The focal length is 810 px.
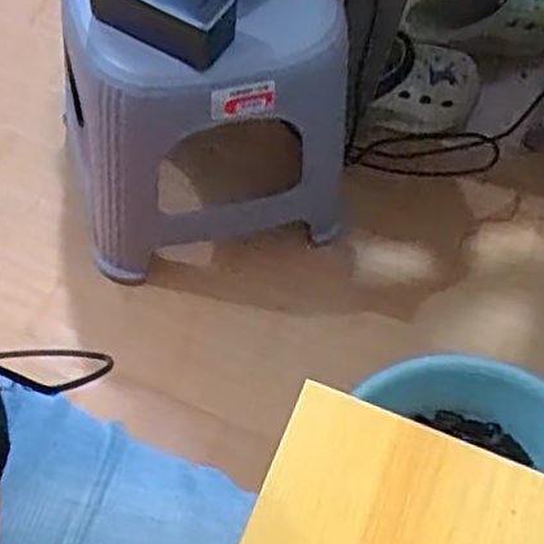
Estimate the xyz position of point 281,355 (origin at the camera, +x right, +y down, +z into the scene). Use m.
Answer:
(0.011, 0.094, 0.909)

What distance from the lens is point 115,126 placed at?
746 millimetres

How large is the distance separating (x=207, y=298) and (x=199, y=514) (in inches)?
21.21

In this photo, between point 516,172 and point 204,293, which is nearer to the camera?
point 204,293

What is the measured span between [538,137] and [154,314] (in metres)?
0.562

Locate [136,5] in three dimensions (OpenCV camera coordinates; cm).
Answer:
(-11.6, -22.7, 69.1)

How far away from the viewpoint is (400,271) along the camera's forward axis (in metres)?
0.976

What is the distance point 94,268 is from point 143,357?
121mm

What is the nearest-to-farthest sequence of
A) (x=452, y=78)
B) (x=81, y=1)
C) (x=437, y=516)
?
(x=437, y=516)
(x=81, y=1)
(x=452, y=78)

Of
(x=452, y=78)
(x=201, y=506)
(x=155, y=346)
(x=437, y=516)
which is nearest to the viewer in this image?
(x=437, y=516)

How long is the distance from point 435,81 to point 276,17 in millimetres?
359

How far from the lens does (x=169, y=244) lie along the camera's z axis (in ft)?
2.922

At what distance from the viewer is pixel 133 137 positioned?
0.743 metres

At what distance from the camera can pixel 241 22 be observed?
732mm

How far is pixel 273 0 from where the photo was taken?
2.486ft

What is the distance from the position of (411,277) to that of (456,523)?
0.646m

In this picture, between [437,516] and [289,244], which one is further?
[289,244]

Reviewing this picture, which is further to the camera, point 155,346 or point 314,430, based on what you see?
point 155,346

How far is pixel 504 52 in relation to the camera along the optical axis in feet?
3.956

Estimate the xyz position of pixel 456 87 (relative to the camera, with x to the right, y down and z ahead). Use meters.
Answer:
(0.230, -0.231, 1.045)

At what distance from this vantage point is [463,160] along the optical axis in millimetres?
1032

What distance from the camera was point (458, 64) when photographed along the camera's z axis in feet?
3.413

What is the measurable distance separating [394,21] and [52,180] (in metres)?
0.452
